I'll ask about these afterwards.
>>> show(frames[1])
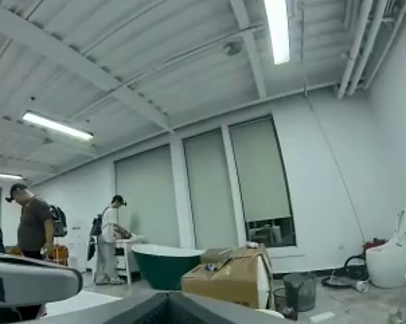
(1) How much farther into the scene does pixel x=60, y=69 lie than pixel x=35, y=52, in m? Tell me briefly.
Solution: Seen from the camera, pixel x=60, y=69 lies further off than pixel x=35, y=52 by about 0.35 m.
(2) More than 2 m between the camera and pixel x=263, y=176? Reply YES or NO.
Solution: YES
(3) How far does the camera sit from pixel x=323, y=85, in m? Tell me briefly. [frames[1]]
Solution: Measured from the camera, pixel x=323, y=85 is 3.05 m away.
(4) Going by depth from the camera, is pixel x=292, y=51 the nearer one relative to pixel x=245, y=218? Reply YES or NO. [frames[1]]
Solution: YES
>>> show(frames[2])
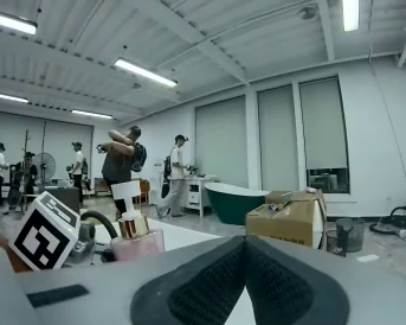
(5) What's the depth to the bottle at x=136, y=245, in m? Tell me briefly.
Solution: In camera coordinates, the bottle at x=136, y=245 has a depth of 0.22 m.
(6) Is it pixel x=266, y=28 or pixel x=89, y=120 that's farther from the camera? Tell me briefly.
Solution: From the camera's viewpoint, the farther of pixel x=266, y=28 and pixel x=89, y=120 is pixel x=89, y=120.
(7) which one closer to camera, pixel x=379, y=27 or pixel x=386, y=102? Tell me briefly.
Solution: Out of pixel x=379, y=27 and pixel x=386, y=102, closest to the camera is pixel x=379, y=27.
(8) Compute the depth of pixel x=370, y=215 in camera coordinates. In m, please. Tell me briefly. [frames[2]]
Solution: Pixel x=370, y=215 sits 2.09 m from the camera.
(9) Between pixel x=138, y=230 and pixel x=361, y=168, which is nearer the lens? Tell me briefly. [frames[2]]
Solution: Between pixel x=361, y=168 and pixel x=138, y=230, the one closer to the camera is pixel x=138, y=230.
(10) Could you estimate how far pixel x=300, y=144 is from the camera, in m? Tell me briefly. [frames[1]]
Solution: From where the picture was taken, pixel x=300, y=144 is about 3.24 m away.
